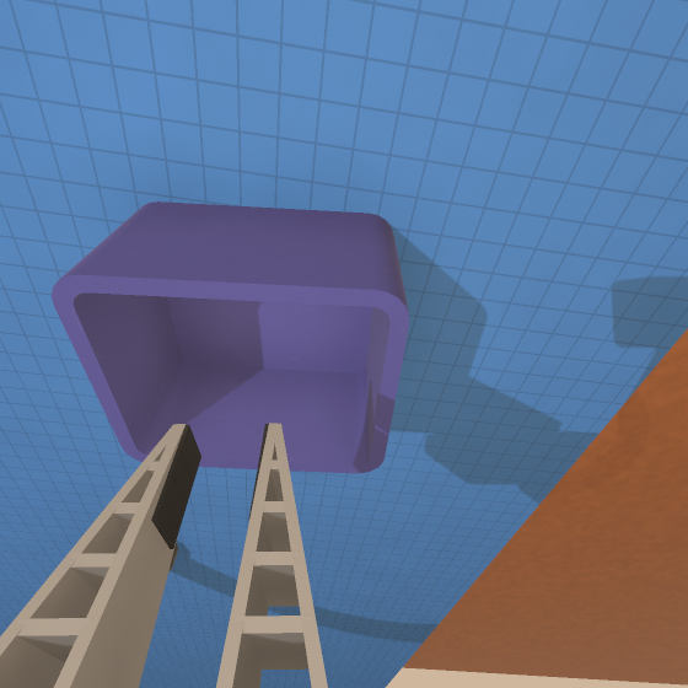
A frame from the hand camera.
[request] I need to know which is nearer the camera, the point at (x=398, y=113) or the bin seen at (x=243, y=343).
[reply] The point at (x=398, y=113) is closest.
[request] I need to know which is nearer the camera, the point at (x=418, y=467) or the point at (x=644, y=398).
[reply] The point at (x=418, y=467) is closest.
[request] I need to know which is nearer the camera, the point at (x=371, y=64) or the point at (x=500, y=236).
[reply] The point at (x=371, y=64) is closest.
